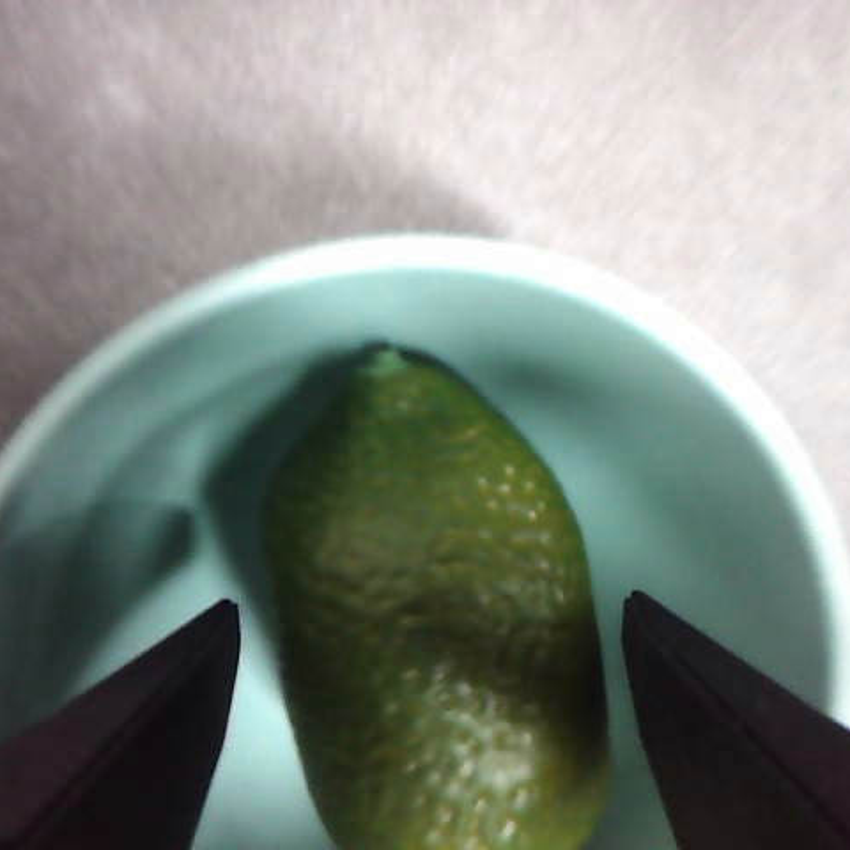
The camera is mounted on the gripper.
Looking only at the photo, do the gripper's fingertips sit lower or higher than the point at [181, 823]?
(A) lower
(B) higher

(B)

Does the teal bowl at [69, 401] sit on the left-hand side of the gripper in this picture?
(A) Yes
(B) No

(A)

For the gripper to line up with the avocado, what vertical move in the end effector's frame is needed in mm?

12 mm up

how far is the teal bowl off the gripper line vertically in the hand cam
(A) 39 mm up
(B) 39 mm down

(A)

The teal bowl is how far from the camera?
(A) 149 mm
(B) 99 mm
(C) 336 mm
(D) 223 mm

(B)

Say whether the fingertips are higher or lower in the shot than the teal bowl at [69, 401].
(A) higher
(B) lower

(B)

